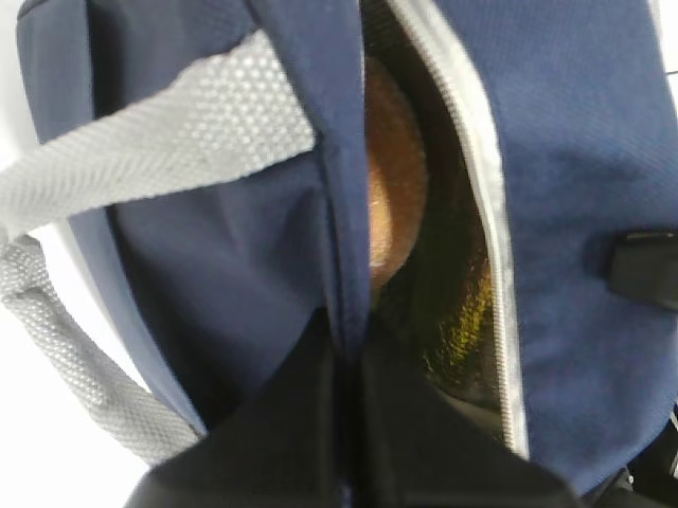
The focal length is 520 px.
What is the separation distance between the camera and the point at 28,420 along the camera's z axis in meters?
0.288

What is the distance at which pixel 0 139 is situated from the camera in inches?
9.68

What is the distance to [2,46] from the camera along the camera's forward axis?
0.245 m

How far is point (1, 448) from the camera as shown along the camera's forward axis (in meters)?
0.288

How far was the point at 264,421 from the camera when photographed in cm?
7.2
